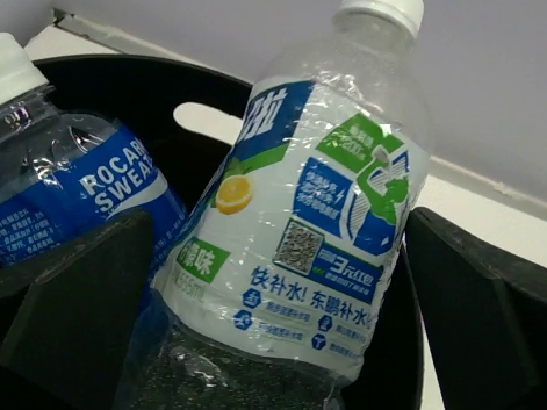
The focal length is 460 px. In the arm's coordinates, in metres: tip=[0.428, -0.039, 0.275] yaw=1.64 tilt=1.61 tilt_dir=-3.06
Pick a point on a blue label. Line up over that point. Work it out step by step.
Blue label: pixel (114, 179)
Where the gripper would land: (279, 217)
Gap right in the image ≈ -0.059 m
Gap up in the image ≈ 0.030 m
Image right, in the arm's axes = (cos(yaw), sin(yaw)) = (cos(1.64), sin(1.64)) = (-0.069, 0.998)
Image up, in the arm's axes = (-sin(yaw), cos(yaw)) = (-0.998, -0.069)
Move = gap right × image right + gap up × image up = -0.059 × (-0.069, 0.998) + 0.030 × (-0.998, -0.069) = (-0.026, -0.061) m
Goal = tip + move = (0.428, -0.039) + (-0.026, -0.061) = (0.402, -0.100) m
Length of the move = √((-0.026)² + (-0.061)²) = 0.066 m
Already lined up (within 0.02 m)? 0.066 ≥ 0.02, so no
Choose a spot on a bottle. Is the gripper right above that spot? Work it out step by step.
Bottle: pixel (272, 282)
Where the gripper would land: (279, 217)
Gap right in the image ≈ -0.004 m
Gap up in the image ≈ -0.030 m
Image right, in the arm's axes = (cos(yaw), sin(yaw)) = (cos(1.64), sin(1.64)) = (-0.069, 0.998)
Image up, in the arm's axes = (-sin(yaw), cos(yaw)) = (-0.998, -0.069)
Move = gap right × image right + gap up × image up = -0.004 × (-0.069, 0.998) + (-0.030) × (-0.998, -0.069) = (0.030, -0.002) m
Goal = tip + move = (0.428, -0.039) + (0.030, -0.002) = (0.458, -0.041) m
Length of the move = √(0.030² + (-0.002)²) = 0.030 m
Lined up (within 0.02 m)? 0.030 ≥ 0.02, so no
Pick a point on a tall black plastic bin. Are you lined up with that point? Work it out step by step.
Tall black plastic bin: pixel (139, 91)
Where the gripper would land: (279, 217)
Gap right in the image ≈ -0.063 m
Gap up in the image ≈ 0.098 m
Image right, in the arm's axes = (cos(yaw), sin(yaw)) = (cos(1.64), sin(1.64)) = (-0.069, 0.998)
Image up, in the arm's axes = (-sin(yaw), cos(yaw)) = (-0.998, -0.069)
Move = gap right × image right + gap up × image up = -0.063 × (-0.069, 0.998) + 0.098 × (-0.998, -0.069) = (-0.093, -0.070) m
Goal = tip + move = (0.428, -0.039) + (-0.093, -0.070) = (0.335, -0.109) m
Length of the move = √((-0.093)² + (-0.070)²) = 0.116 m
Lined up (within 0.02 m)? 0.116 ≥ 0.02, so no
